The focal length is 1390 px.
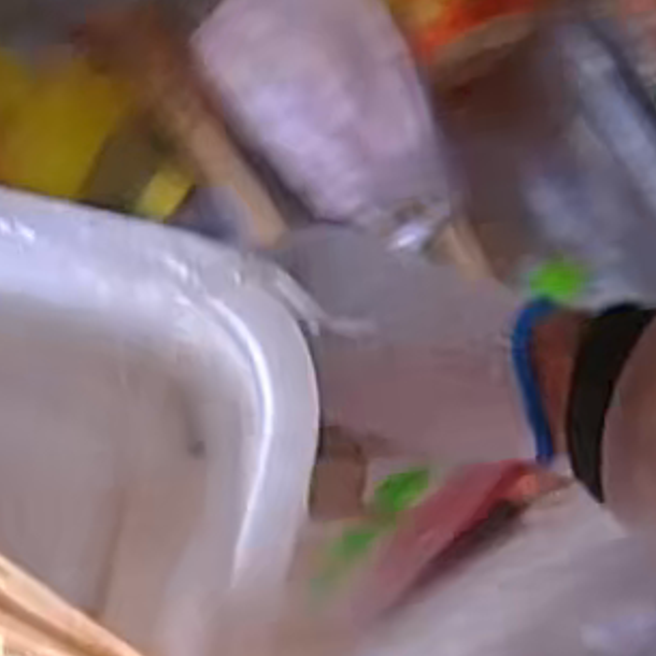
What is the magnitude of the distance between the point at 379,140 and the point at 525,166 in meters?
0.115

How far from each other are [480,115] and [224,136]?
0.153m

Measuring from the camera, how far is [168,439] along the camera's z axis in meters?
0.391

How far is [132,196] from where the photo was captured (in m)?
0.746

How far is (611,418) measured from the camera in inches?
15.56

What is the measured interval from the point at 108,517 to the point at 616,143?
0.488 meters

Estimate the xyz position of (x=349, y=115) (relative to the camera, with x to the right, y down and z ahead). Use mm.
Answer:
(11, -113, 727)

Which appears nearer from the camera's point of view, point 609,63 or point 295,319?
point 295,319

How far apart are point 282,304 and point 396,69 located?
0.430 meters

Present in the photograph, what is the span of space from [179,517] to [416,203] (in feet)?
1.274

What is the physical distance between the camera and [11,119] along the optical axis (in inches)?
28.57

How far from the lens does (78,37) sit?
28.98 inches

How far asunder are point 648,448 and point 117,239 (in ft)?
0.546

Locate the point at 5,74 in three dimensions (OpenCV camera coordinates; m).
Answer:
(-0.168, -0.133, 0.723)

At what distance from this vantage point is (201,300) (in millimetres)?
318

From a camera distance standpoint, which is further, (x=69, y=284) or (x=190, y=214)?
(x=190, y=214)

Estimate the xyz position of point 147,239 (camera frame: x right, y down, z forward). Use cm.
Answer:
(-4.1, -2.0, 31.7)

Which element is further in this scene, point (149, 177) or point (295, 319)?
point (149, 177)

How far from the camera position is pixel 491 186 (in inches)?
31.53

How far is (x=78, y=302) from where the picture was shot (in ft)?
1.053

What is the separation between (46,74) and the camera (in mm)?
732
